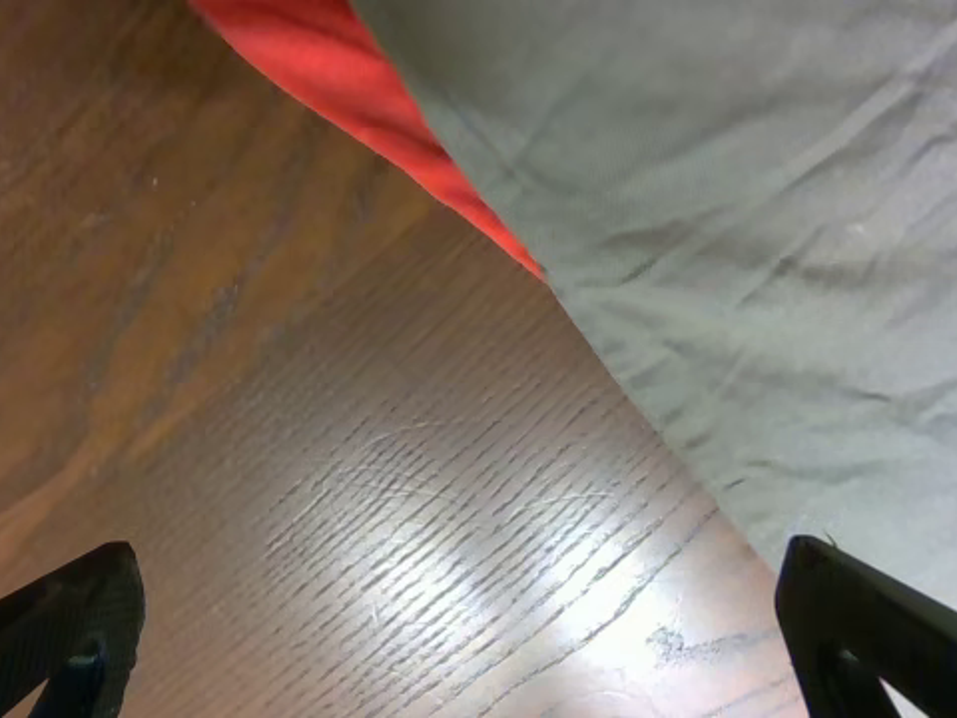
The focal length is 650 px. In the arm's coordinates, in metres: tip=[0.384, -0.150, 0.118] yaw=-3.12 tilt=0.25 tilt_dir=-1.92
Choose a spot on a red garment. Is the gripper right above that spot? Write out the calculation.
Red garment: at (304, 38)
Going straight down, the gripper lands at: (421, 387)
Gap right in the image ≈ -0.034 m
Gap up in the image ≈ 0.106 m
Image right, in the arm's axes = (cos(yaw), sin(yaw)) = (cos(-3.12), sin(-3.12)) = (-1.000, -0.022)
Image up, in the arm's axes = (-sin(yaw), cos(yaw)) = (0.022, -1.000)
Move = gap right * image right + gap up * image up = -0.034 * (-1.000, -0.022) + 0.106 * (0.022, -1.000) = (0.036, -0.105) m
New position = tip + move = (0.384, -0.150) + (0.036, -0.105) = (0.420, -0.255) m
Distance to move = sqrt(0.036^2 + (-0.105)^2) = 0.111 m
Lined up (within 0.02 m)? 0.111 >= 0.02, so no
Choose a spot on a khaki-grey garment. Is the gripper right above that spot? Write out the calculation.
Khaki-grey garment: at (786, 176)
Going straight down, the gripper lands at: (421, 387)
Gap right in the image ≈ 0.109 m
Gap up in the image ≈ 0.069 m
Image right, in the arm's axes = (cos(yaw), sin(yaw)) = (cos(-3.12), sin(-3.12)) = (-1.000, -0.022)
Image up, in the arm's axes = (-sin(yaw), cos(yaw)) = (0.022, -1.000)
Move = gap right * image right + gap up * image up = 0.109 * (-1.000, -0.022) + 0.069 * (0.022, -1.000) = (-0.107, -0.071) m
New position = tip + move = (0.384, -0.150) + (-0.107, -0.071) = (0.277, -0.221) m
Distance to move = sqrt((-0.107)^2 + (-0.071)^2) = 0.128 m
Lined up (within 0.02 m)? 0.128 >= 0.02, so no
